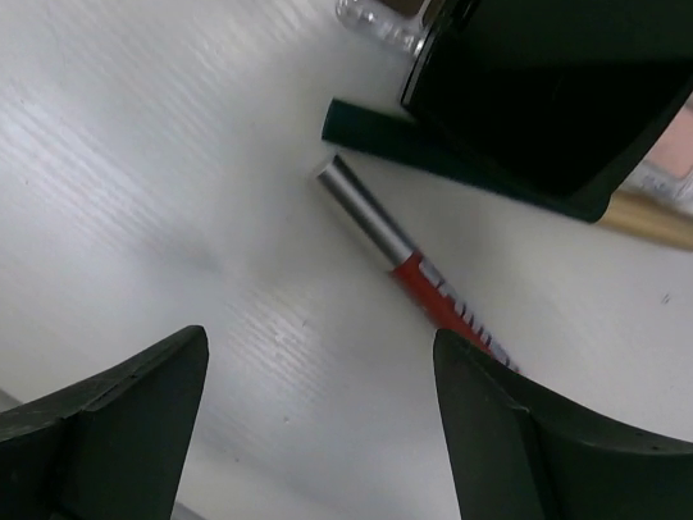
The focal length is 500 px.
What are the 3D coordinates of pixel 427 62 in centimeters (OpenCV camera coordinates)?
(2.0, -5.0, 12.7)

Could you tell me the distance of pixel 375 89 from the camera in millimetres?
155

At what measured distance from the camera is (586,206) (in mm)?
149

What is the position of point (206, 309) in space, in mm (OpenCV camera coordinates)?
(-49, 17, 175)

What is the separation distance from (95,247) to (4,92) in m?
0.052

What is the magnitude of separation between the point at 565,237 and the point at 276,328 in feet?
0.350

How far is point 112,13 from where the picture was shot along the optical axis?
5.57 inches

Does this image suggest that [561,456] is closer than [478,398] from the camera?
Yes

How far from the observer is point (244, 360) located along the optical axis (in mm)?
182

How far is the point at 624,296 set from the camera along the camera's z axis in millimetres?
186

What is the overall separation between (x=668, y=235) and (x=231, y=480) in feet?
0.611

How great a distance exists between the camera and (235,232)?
0.545 ft

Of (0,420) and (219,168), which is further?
(219,168)

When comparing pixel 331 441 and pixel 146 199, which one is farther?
pixel 331 441

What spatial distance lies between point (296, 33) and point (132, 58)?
4.8 centimetres

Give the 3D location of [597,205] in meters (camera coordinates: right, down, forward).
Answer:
(0.075, -0.016, 0.151)

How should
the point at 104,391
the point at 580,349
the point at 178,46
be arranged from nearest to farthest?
the point at 104,391 → the point at 178,46 → the point at 580,349

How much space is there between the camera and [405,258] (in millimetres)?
166

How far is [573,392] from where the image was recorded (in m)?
0.199

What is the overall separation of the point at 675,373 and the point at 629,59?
0.438 feet

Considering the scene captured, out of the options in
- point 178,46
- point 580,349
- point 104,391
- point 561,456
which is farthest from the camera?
point 580,349

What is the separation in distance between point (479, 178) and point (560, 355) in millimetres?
81

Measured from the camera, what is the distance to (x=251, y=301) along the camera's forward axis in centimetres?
17.5
